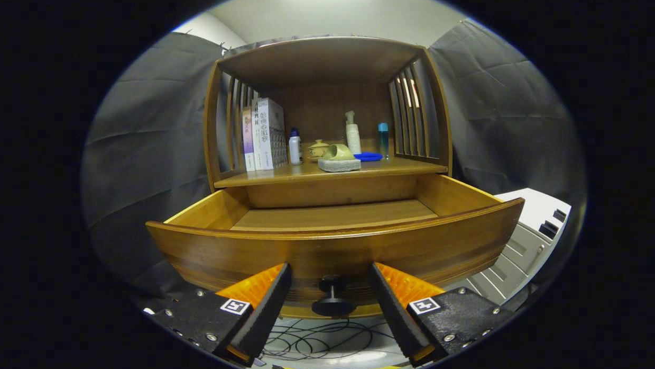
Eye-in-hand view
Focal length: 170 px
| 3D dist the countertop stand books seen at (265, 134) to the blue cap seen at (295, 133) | 10.8 cm |
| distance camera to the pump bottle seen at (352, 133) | 55.9 cm |
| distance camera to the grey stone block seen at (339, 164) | 32.7 cm |
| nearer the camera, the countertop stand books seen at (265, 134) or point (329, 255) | Point (329, 255) |
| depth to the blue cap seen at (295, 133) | 53.2 cm |
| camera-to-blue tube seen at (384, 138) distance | 55.6 cm |
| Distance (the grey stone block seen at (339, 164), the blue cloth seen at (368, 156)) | 20.5 cm |
